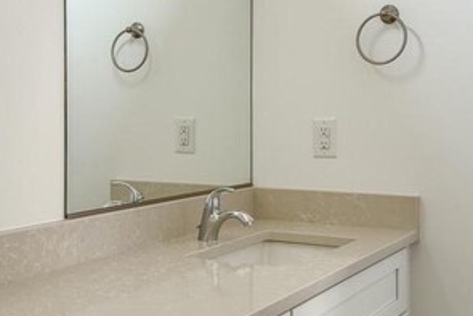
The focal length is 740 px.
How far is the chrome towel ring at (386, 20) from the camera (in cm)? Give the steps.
Edges: (383, 5), (383, 66)
Real span ≈ 18.3 cm
Span in pixels = 66 - 5 = 61 px
Distance = focal length × real span / span in pixels = 740 × 18.3 / 61 = 222.0 cm
